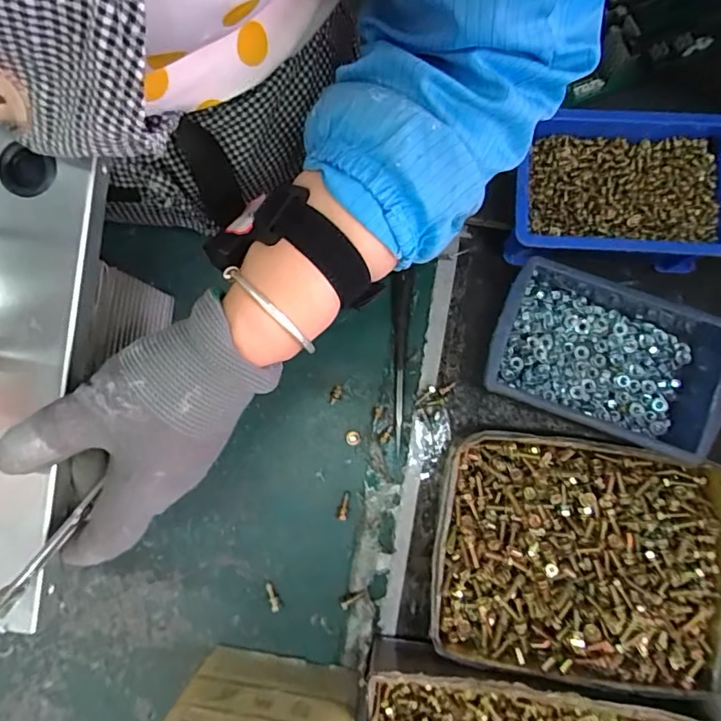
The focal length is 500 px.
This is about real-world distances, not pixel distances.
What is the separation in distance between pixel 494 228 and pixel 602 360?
12.8 cm

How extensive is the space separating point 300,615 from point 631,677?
0.700ft

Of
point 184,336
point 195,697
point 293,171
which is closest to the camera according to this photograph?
point 184,336

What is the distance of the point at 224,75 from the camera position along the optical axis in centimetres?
25.0

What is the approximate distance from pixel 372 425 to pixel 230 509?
0.12 metres

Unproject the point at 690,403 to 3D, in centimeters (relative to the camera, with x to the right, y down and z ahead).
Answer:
(22.3, 2.9, 33.7)

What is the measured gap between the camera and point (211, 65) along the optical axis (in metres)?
0.24

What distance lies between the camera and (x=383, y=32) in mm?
245

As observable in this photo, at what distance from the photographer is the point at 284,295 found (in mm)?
241

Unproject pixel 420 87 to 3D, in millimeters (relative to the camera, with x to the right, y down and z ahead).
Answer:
(27, -126, 227)

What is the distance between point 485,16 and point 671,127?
211mm

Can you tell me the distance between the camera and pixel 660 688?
30.8cm

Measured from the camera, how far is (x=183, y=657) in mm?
364

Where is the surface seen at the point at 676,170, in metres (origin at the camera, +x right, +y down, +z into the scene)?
(0.220, -0.133, 0.343)

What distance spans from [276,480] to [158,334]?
16.7cm

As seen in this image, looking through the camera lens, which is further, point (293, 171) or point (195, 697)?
point (293, 171)

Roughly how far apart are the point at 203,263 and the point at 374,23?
0.21m

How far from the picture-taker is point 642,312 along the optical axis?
35.2cm

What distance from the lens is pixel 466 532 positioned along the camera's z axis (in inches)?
12.95

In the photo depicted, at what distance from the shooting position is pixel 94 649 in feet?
1.21

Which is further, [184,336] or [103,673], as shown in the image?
[103,673]

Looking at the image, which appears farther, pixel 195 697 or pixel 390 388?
pixel 390 388

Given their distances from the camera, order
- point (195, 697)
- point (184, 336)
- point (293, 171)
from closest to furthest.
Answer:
point (184, 336) < point (195, 697) < point (293, 171)
